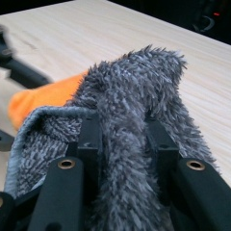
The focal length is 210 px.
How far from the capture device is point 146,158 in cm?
7.9

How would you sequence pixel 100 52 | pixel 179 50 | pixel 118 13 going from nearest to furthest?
1. pixel 100 52
2. pixel 179 50
3. pixel 118 13

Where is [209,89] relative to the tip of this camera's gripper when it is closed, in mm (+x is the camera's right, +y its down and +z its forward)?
(147, -48, 228)

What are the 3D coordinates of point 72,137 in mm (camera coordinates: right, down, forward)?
(-20, 10, 94)

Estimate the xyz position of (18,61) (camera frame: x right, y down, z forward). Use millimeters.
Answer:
(-80, -45, 167)

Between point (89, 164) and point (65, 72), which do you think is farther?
point (65, 72)

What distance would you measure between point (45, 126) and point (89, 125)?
0.032 meters

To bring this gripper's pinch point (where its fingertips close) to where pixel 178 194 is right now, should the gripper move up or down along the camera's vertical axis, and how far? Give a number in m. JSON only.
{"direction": "down", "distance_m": 0.018}

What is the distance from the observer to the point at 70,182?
5.9 cm

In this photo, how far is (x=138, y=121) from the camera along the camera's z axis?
8.4 centimetres

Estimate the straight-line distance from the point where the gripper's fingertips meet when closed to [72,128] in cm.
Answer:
2.5

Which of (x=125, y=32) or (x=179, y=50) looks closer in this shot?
(x=179, y=50)

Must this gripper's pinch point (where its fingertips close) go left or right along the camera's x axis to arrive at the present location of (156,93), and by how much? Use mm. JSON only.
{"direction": "right", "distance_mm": 19}

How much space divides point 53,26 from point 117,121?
457mm

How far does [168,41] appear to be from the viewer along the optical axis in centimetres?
46.0

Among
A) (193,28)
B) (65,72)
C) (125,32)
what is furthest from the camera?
(193,28)

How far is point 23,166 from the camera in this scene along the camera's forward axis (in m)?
0.093

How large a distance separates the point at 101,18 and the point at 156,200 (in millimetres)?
533

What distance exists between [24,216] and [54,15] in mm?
550

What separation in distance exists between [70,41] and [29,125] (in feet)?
1.149

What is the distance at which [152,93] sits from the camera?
0.094 metres

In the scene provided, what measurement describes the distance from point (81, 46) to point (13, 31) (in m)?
0.160

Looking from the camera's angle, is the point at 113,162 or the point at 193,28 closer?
the point at 113,162

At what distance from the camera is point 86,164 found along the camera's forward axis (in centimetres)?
7.1

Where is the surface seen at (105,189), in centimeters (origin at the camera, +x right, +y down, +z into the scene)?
(-0.4, 2.6, 7.3)

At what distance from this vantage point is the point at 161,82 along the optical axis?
0.309 feet

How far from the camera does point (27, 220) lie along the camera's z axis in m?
0.061
